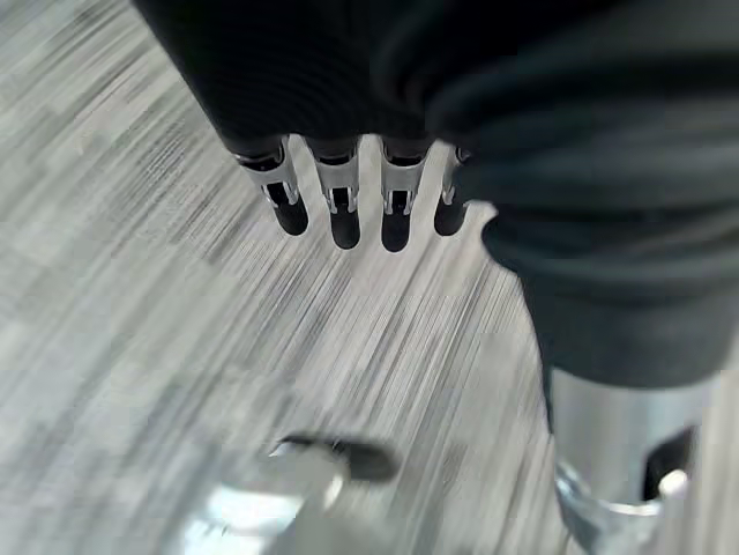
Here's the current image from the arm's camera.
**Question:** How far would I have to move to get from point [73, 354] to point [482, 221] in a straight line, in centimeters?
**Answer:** Around 74.0 centimeters.

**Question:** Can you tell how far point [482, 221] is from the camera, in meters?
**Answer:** Around 0.742 meters.

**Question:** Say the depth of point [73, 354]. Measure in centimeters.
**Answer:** Around 54.4 centimeters.

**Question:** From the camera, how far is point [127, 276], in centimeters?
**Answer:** Around 58.5 centimeters.

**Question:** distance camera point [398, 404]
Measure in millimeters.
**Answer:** Around 612 millimeters.

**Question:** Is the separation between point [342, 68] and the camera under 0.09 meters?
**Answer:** Yes.

